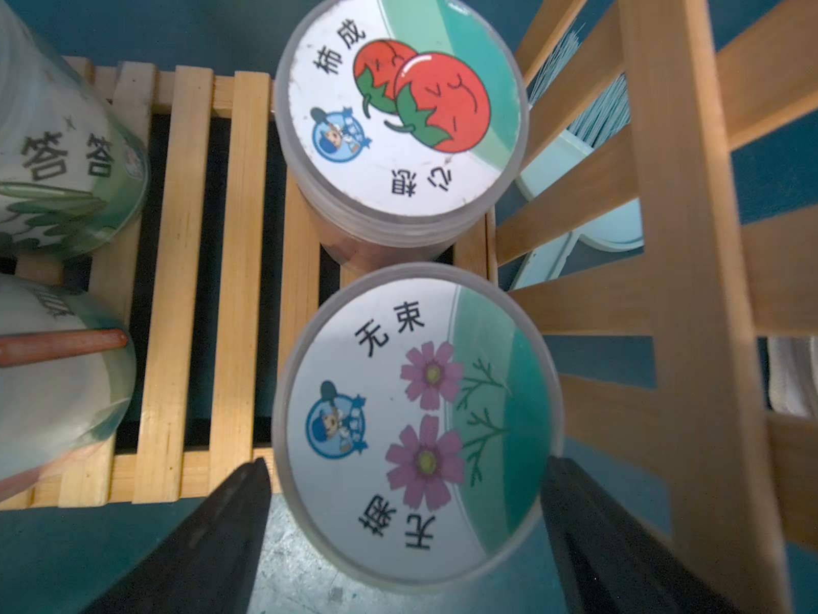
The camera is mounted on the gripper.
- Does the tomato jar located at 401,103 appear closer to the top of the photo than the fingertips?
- Yes.
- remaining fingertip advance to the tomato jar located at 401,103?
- Still 61 mm.
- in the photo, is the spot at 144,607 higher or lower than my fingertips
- In the photo, the spot at 144,607 appears lower than the fingertips.
